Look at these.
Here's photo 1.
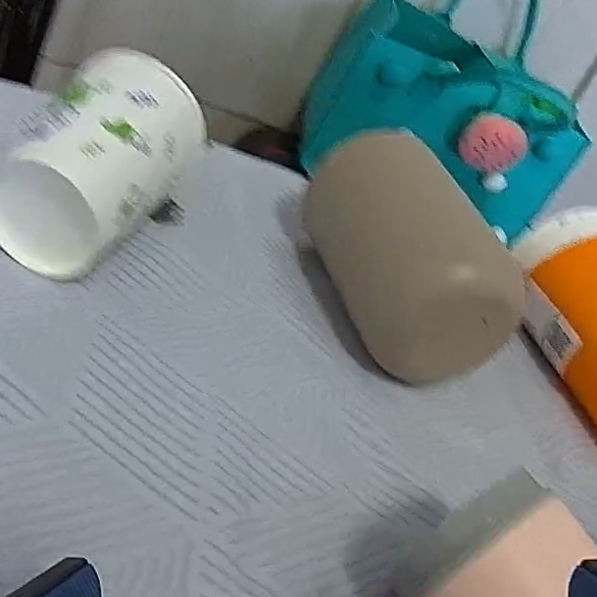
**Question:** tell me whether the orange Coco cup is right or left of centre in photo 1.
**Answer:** right

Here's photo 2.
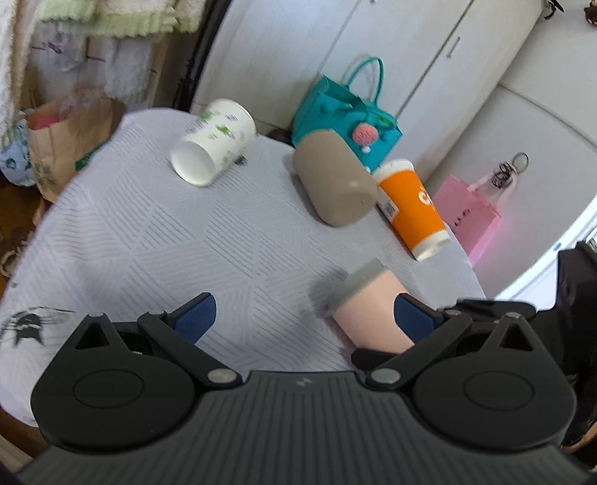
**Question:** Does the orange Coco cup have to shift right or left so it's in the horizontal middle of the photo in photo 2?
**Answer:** left

